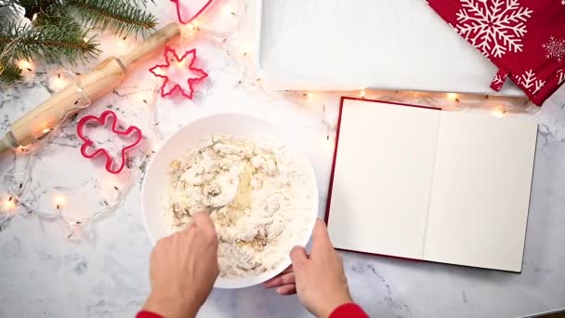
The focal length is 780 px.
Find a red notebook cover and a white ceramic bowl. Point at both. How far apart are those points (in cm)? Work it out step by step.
Red notebook cover: at (334, 171), depth ~ 107.7 cm
White ceramic bowl: at (180, 149), depth ~ 102.9 cm
Offset in the image plane ~ 20.7 cm
Depth offset = 107.7 - 102.9 = 4.8 cm
Total distance = sqrt(offset in the image plane**2 + depth offset**2) = sqrt(20.7**2 + 4.8**2) = 21.2 cm
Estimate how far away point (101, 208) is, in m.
1.077
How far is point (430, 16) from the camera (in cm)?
108.8
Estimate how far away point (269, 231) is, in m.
1.023
